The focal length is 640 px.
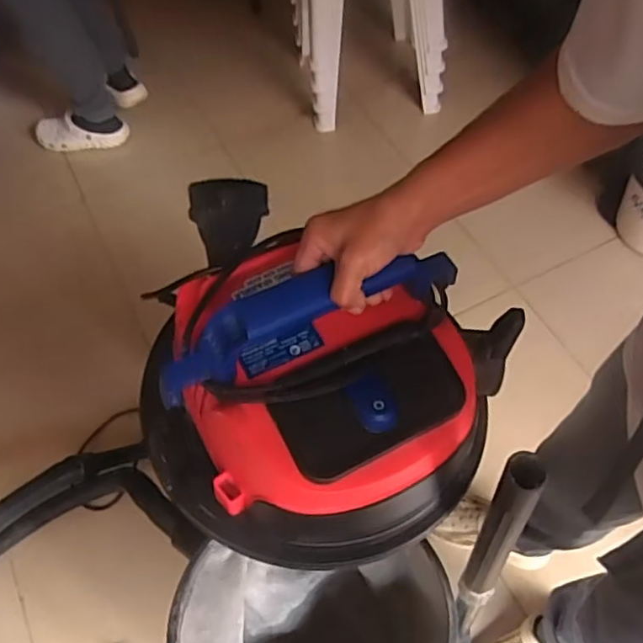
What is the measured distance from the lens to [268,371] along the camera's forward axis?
1.658ft

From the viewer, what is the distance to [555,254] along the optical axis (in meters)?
1.50

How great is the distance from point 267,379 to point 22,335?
1.19 metres

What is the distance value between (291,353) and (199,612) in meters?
0.40

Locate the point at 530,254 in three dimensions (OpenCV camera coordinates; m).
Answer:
(0.486, -0.149, 1.484)

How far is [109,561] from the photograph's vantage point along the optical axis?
118.7cm

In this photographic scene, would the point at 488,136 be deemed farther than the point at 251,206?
No

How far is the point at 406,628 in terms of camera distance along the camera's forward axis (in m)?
0.77

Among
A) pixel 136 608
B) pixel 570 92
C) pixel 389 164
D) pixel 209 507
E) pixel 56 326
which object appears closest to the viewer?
pixel 570 92

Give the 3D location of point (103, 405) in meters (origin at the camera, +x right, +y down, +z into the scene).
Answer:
(-0.505, 0.202, 1.499)

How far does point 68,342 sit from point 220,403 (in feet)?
3.83

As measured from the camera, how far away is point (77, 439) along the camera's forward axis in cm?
143.1

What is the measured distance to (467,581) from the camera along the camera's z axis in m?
0.68

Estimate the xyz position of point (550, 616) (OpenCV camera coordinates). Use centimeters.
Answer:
(36.3, 47.0, 96.5)

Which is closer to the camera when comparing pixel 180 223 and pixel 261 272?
pixel 261 272

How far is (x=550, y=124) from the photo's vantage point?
0.43 m

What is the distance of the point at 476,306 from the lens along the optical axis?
145.2 centimetres

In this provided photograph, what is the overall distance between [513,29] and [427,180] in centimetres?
141.0

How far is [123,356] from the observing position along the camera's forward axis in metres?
1.58

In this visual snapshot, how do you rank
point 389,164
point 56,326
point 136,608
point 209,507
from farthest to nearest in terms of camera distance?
point 389,164 > point 56,326 > point 136,608 > point 209,507

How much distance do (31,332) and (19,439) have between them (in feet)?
0.86

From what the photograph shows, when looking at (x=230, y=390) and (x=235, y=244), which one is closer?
(x=230, y=390)

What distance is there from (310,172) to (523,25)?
2.105 ft
